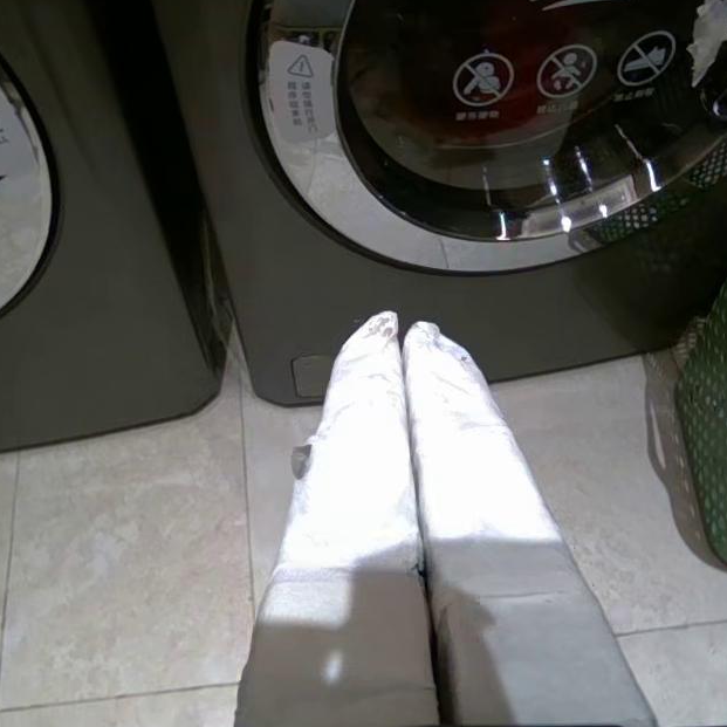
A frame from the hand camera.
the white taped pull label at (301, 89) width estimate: 5cm.
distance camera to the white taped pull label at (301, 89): 65cm.
